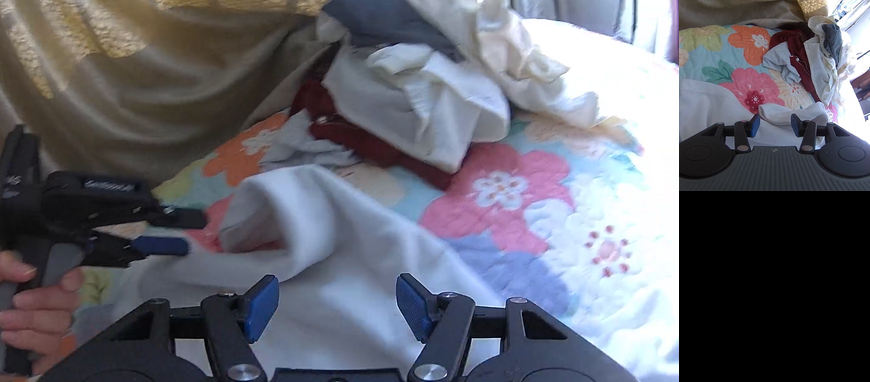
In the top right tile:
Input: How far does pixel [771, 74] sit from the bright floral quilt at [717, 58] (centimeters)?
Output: Estimated: 14.4 cm.
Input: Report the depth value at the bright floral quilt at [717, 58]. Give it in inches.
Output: That's 7.7 in.
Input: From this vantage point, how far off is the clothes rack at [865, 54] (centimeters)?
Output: I'd say 98.3 cm.
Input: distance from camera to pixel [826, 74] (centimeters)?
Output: The depth is 32.2 cm.
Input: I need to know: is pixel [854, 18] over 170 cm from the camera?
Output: no
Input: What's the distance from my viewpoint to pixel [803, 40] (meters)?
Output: I'd say 0.324 m.
